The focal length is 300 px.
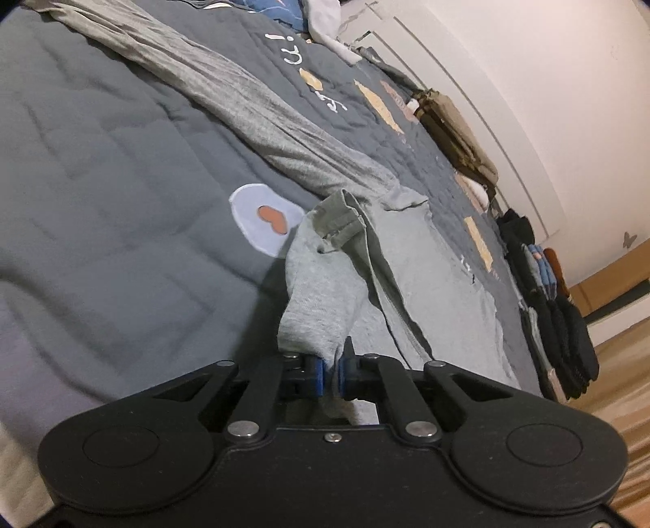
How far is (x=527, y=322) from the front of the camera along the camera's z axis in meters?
0.94

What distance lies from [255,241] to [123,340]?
0.11m

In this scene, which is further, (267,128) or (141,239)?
(267,128)

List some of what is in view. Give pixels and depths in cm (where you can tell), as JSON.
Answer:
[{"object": "ribbed cuff", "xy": [336, 217], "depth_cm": 22.2}, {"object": "brown garment", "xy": [454, 134], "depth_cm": 129.2}, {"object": "bunched peak", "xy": [320, 300], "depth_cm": 16.4}, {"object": "light grey sweatshirt", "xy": [410, 264]}, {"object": "dark grey quilt", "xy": [101, 182], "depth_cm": 12.6}]

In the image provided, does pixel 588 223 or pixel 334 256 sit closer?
pixel 334 256

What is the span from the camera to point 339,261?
0.21 m

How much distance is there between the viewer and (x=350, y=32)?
1.44 meters

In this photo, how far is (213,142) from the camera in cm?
20.4

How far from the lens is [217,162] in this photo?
199 millimetres

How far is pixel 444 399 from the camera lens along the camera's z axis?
75 mm

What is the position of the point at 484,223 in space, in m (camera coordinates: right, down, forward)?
(0.699, -0.203, 1.278)

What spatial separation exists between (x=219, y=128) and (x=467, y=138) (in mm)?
1423

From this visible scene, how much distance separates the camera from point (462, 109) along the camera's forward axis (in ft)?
4.80

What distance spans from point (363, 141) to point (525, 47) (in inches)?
67.02

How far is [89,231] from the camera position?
4.46 inches

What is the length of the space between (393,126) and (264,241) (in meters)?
0.74

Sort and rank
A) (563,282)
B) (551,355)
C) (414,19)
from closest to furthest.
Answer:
(551,355) → (563,282) → (414,19)

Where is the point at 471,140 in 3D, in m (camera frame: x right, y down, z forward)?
(0.688, -0.633, 1.313)
